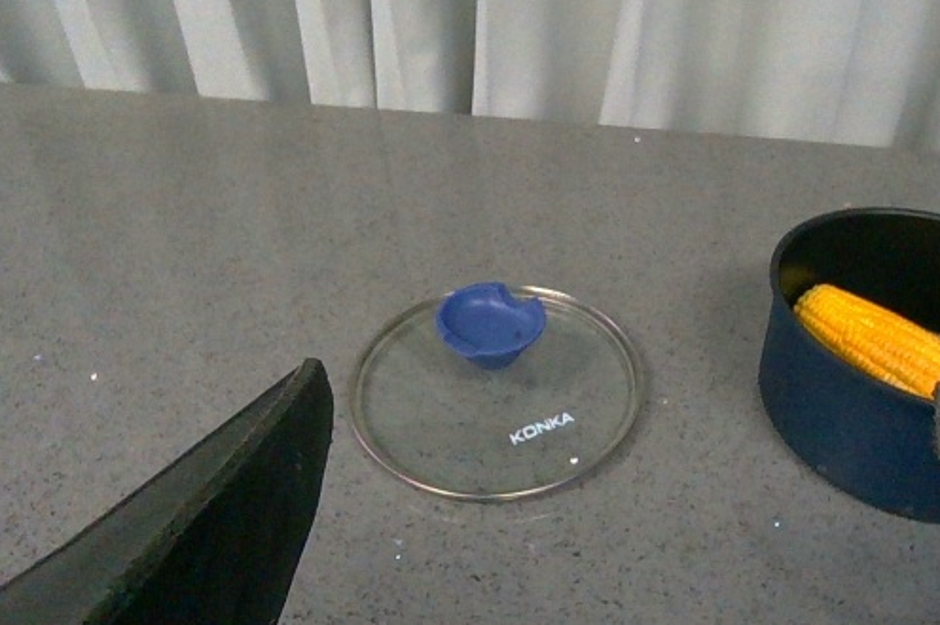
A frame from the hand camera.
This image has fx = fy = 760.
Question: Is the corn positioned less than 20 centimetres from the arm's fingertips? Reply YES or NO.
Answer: NO

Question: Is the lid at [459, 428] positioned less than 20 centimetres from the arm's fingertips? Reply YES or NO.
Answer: NO

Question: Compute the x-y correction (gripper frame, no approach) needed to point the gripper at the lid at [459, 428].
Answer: 6.3 centimetres left / 23.1 centimetres down

